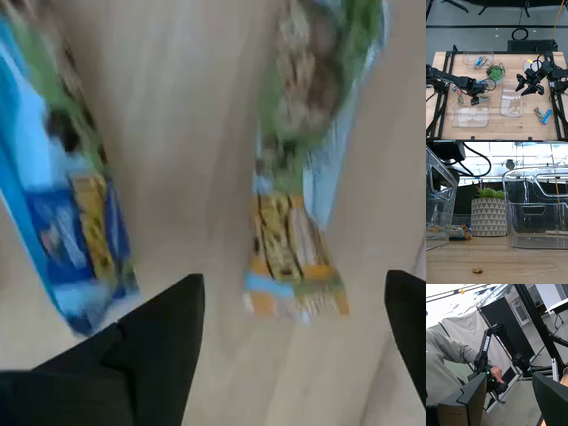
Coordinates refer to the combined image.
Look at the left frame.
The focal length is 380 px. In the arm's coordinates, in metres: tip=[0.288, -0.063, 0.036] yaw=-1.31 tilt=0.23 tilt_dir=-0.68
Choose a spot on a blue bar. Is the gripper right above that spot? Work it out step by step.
Blue bar: pixel (53, 202)
Where the gripper would land: (262, 241)
Error right in the picture ≈ -0.067 m
Error up in the picture ≈ 0.023 m
Picture right, in the arm's axes = (cos(yaw), sin(yaw)) = (cos(-1.31), sin(-1.31)) = (0.258, -0.966)
Picture up, in the arm's axes = (-sin(yaw), cos(yaw)) = (0.966, 0.258)
Move = error right × picture right + error up × picture up = -0.067 × (0.258, -0.966) + 0.023 × (0.966, 0.258) = (0.005, 0.071) m
Target = tip + move = (0.288, -0.063) + (0.005, 0.071) = (0.293, 0.008) m
Distance to move = √(0.005² + 0.071²) = 0.071 m
Lined up (within 0.02 m)? 0.071 ≥ 0.02, so no
